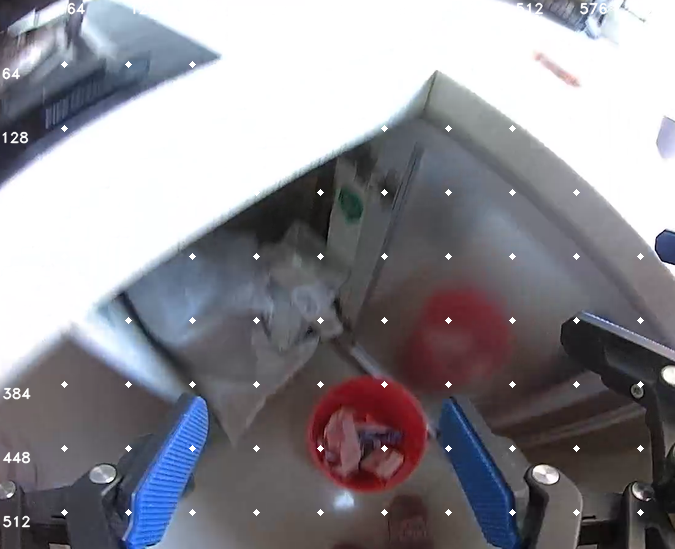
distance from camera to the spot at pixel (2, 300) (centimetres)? 12.4 cm.
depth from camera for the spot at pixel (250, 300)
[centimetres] 53.6 cm.
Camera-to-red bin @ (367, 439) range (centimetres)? 74.3 cm.
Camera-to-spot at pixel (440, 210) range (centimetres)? 37.3 cm.
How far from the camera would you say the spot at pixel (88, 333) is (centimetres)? 21.7 cm.
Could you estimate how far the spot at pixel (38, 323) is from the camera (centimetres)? 14.9 cm.
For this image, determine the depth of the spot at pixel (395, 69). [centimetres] 23.7 cm.
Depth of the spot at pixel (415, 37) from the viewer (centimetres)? 27.9 cm.
